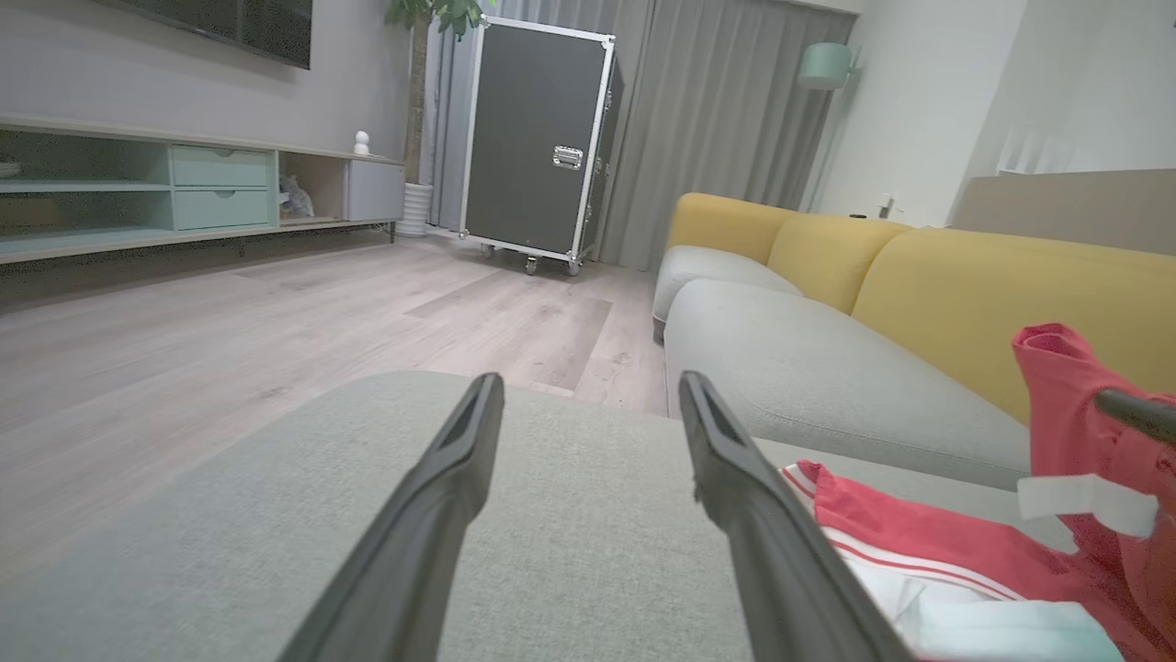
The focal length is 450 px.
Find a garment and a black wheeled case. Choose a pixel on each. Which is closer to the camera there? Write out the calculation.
Garment: at (881, 542), depth ≈ 27.2 cm
Black wheeled case: at (538, 148), depth ≈ 247.4 cm
Compare the depths: 27.2 < 247.4
Closer to the camera: garment
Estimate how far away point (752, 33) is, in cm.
315.1
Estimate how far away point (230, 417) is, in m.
0.906
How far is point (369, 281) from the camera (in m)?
1.972
